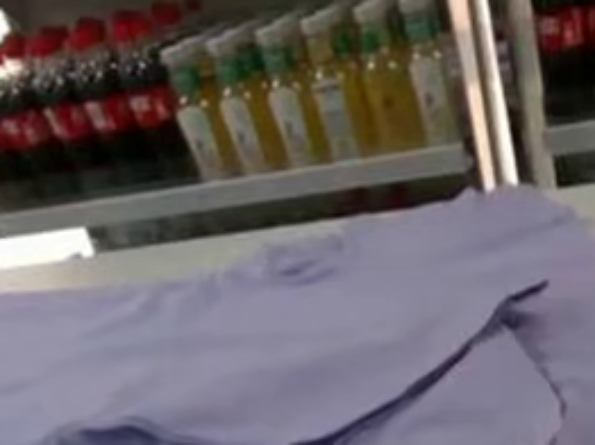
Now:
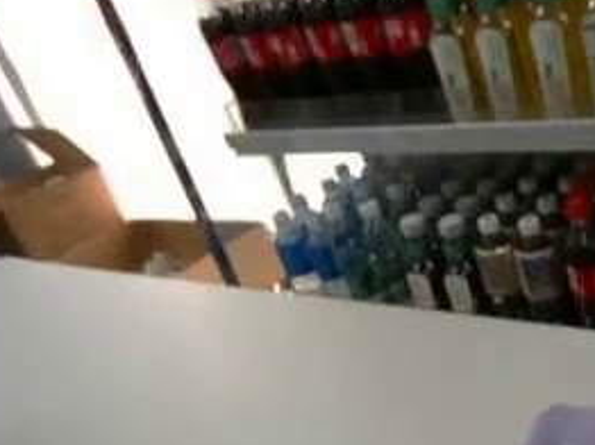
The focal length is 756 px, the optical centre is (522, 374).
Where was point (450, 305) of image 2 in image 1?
hidden
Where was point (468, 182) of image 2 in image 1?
hidden
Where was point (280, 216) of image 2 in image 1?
hidden
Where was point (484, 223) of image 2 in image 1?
hidden
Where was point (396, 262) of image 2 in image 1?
hidden
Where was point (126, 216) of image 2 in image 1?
out of view
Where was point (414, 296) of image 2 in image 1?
hidden
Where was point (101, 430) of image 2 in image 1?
[4, 327]
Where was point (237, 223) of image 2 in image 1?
out of view
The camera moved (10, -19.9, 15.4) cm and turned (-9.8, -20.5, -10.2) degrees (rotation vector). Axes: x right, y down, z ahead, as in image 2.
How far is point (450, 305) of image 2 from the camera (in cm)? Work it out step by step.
Match in image 1: hidden, so can't triangulate
Depth by eye ≈ 122.5 cm
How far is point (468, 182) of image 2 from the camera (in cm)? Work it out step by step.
Match in image 1: hidden, so can't triangulate
Depth by eye ≈ 121.6 cm
